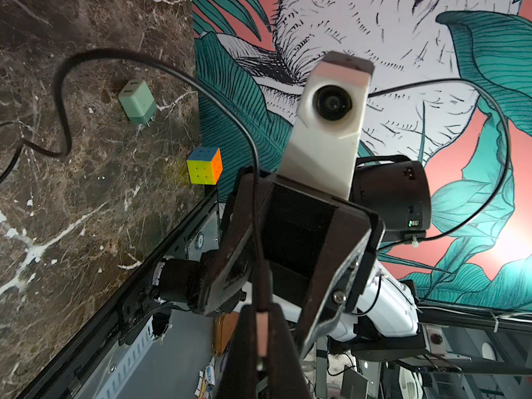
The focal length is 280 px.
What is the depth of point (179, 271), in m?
0.46
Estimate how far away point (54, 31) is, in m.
0.29
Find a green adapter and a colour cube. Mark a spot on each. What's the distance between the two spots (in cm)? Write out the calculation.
Green adapter: at (138, 102), depth: about 38.5 cm
Colour cube: at (204, 165), depth: about 58.6 cm
Difference across the image: about 9.9 cm
Depth difference = 58.6 - 38.5 = 20.1 cm
Total distance = sqrt(difference across the image^2 + depth difference^2) = sqrt(9.9^2 + 20.1^2) = 22.4 cm
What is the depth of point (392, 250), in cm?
72.4
